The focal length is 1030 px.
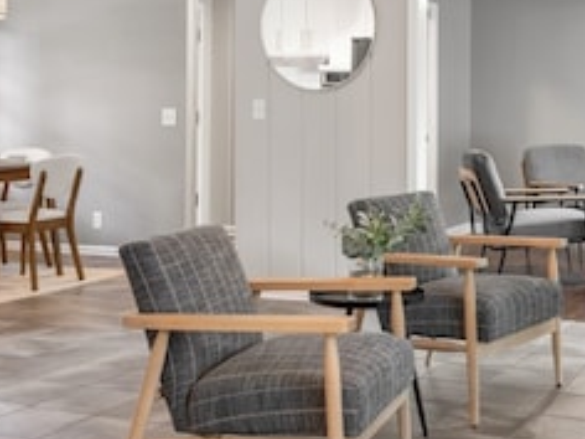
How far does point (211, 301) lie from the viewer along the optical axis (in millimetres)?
3035

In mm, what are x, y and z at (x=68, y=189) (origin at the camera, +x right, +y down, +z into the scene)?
(-1402, -204, 6957)

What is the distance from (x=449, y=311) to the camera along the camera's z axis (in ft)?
12.4

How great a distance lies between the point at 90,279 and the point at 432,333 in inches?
146

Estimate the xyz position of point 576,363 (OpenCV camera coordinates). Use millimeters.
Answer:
(1250, 641, 4489)

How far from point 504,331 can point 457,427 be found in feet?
1.31

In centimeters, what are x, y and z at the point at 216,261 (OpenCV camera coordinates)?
(-21, 12, 315)

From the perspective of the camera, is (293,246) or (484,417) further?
(293,246)

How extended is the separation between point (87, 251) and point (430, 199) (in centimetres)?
447

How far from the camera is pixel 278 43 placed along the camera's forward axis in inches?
238

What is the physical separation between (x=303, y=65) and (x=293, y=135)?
41 centimetres

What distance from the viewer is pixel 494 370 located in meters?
4.44

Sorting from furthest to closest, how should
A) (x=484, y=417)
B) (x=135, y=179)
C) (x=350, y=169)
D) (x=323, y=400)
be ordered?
1. (x=135, y=179)
2. (x=350, y=169)
3. (x=484, y=417)
4. (x=323, y=400)

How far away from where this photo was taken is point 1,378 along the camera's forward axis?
464 centimetres

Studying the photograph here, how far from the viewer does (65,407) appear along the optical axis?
415 centimetres

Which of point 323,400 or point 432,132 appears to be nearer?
point 323,400

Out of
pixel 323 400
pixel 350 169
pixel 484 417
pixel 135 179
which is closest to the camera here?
pixel 323 400

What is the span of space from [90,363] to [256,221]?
1.69 metres

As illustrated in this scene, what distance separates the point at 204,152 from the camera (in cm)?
858

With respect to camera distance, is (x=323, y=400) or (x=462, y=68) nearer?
(x=323, y=400)

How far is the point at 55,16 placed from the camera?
8.23 meters

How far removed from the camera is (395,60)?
226 inches

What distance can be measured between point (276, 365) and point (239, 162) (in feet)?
11.6
